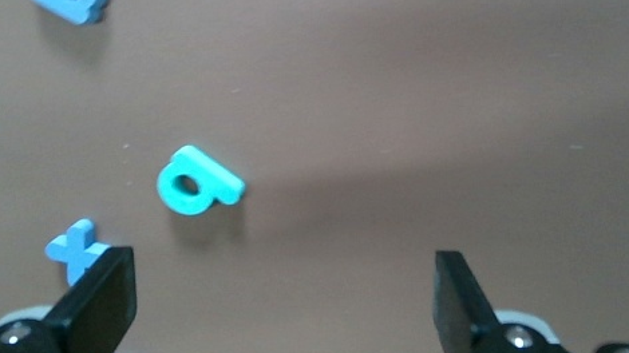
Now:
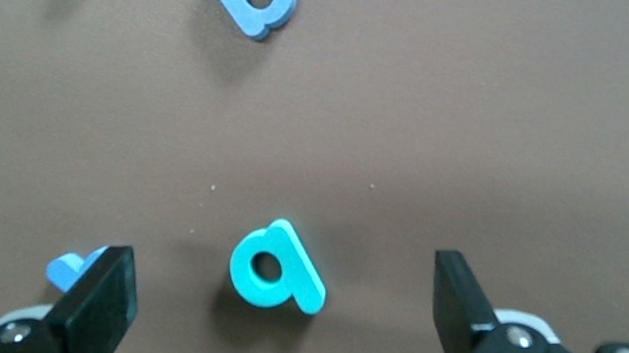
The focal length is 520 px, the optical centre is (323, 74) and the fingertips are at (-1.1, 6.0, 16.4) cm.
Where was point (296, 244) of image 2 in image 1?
[201, 160]
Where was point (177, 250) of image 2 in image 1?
[127, 201]
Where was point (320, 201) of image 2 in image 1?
[206, 119]
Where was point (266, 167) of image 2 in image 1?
[155, 113]
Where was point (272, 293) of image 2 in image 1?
[200, 202]
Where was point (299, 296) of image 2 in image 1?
[220, 196]
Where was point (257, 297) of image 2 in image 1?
[191, 209]
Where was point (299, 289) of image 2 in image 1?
[217, 191]
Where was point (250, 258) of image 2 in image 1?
[172, 184]
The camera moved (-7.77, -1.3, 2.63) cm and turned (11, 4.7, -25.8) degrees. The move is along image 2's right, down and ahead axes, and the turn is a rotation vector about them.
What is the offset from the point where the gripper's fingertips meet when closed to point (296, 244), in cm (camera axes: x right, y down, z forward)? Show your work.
In image 1: (201, 160)
Lens distortion: small
Without the rotation = (201, 160) rotated by (-11, -4.7, 25.8) degrees = (100, 190)
Parallax in x = 100 - 296 = -196 px
Pixels from centre = 100 - 323 = -223 px
Depth = (focal length * move right - pixels from centre * move ahead) / parallax = (520 * (-7.77) - (-223) * 2.63) / (-196) = (-4040.4 - (-586.49)) / (-196) = -3453.91 / (-196) = 17.6 cm
Right of the camera = (x - centre x) * depth / focal length = (296 - 323) * 17.6 / 520 = -0.9 cm
Down from the camera = (y - centre y) * depth / focal length = (244 - 74) * 17.6 / 520 = 5.8 cm
Offset = (right, down, depth) - fingertips = (-0.9, 5.8, 17.6) - (-1.1, 6.0, 16.4) = (0.2, -0.2, 1.2) cm
Is that point where the fingertips would close? maybe
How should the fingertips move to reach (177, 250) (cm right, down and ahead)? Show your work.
In image 1: (127, 201)
Lens distortion: small
Without the rotation = (127, 201) rotated by (-11, -4.7, 25.8) degrees = (3, 197)
Parallax in x = 3 - 177 = -174 px
Pixels from centre = 3 - 323 = -320 px
Depth = (focal length * move right - pixels from centre * move ahead) / parallax = (520 * (-7.77) - (-320) * 2.63) / (-174) = (-4040.4 - (-841.6)) / (-174) = -3198.8 / (-174) = 18.4 cm
Right of the camera = (x - centre x) * depth / focal length = (177 - 323) * 18.4 / 520 = -5.2 cm
Down from the camera = (y - centre y) * depth / focal length = (250 - 74) * 18.4 / 520 = 6.2 cm
Offset = (right, down, depth) - fingertips = (-5.2, 6.2, 18.4) - (-1.1, 6.0, 16.4) = (-4.1, 0.2, 2.0) cm
Is that point where the fingertips would close? no
